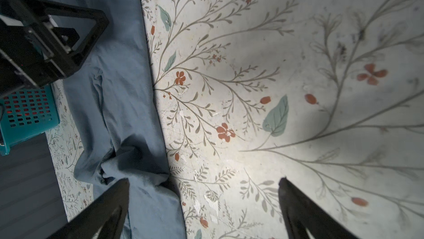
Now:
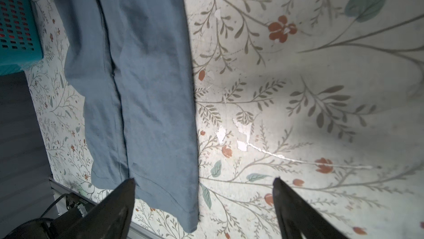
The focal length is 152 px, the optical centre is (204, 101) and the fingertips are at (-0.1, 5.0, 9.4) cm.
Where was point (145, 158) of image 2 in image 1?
[143, 224]
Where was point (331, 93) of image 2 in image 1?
[267, 186]
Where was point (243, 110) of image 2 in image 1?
[210, 189]
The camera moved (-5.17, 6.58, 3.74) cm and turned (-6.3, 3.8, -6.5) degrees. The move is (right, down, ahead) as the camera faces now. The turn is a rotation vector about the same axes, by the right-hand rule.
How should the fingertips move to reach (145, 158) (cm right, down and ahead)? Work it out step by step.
Same point in image 1: (143, 224)
Lens distortion: small, but non-square pixels can throw off triangulation
Depth ≈ 22.9 cm
Right of the camera ≈ -8.9 cm
Down from the camera ≈ 8.0 cm
From the fingertips = (right, down, depth) - fingertips = (-8.9, 8.0, 22.9) - (-0.1, 5.0, 9.4) = (-8.8, 3.0, 13.5) cm
If I closed now, would that point be between the fingertips? no
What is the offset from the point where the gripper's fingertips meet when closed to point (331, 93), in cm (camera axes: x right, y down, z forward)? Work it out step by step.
Same point in image 1: (267, 186)
Lens distortion: small
Without the rotation = (267, 186) rotated by (6.3, -3.8, 6.5) degrees = (244, 169)
Disparity in x = 244 - 331 = -87 px
Pixels from centre = 244 - 204 = 40 px
Depth = (focal length × move right - pixels from centre × move ahead) / disparity = (152 × (-5.17) - 40 × 3.74) / (-87) = (-785.84 - 149.6) / (-87) = -935.44 / (-87) = 10.8 cm
Right of the camera ≈ 9.2 cm
Down from the camera ≈ -0.5 cm
From the fingertips = (right, down, depth) - fingertips = (9.2, -0.5, 10.8) - (-0.1, 5.0, 9.4) = (9.3, -5.5, 1.4) cm
If I closed now, would that point be between the fingertips? no
